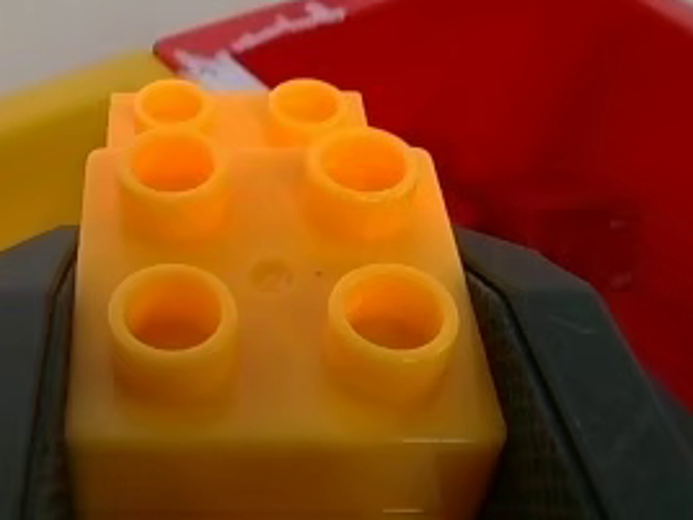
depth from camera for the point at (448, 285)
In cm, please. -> 8.5cm
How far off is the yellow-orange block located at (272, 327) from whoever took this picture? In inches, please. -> 3.1in
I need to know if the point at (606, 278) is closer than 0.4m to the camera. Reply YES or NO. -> YES
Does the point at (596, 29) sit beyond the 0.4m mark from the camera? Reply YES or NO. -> NO
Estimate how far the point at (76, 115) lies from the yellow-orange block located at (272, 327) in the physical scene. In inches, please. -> 4.0in
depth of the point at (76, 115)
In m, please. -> 0.168m
